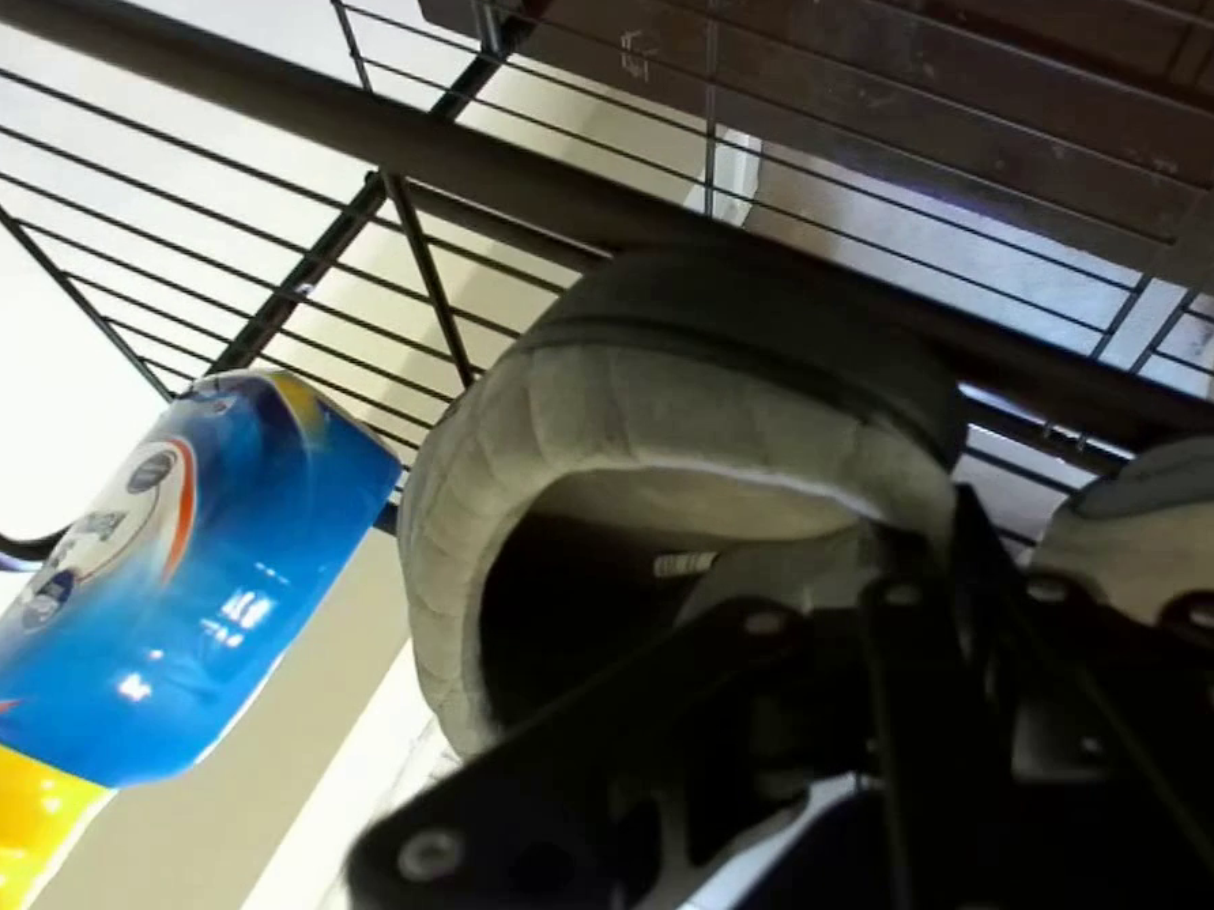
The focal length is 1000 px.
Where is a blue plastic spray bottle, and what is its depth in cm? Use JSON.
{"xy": [181, 584], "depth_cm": 33.1}
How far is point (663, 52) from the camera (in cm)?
61.7
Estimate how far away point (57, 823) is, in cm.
33.3
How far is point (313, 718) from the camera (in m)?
1.221
